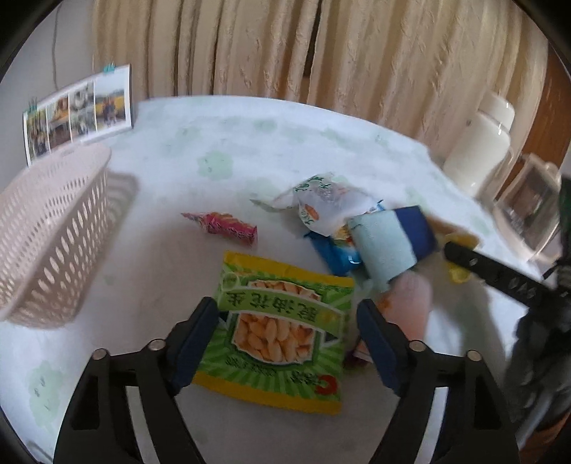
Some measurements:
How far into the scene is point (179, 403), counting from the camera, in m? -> 0.087 meters
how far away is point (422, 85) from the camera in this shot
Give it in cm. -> 61.6 centimeters
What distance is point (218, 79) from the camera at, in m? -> 0.628 meters
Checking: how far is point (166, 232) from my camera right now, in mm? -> 166 millimeters
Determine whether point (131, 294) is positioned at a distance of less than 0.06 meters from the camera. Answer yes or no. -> No
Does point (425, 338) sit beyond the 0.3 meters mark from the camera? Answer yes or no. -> No
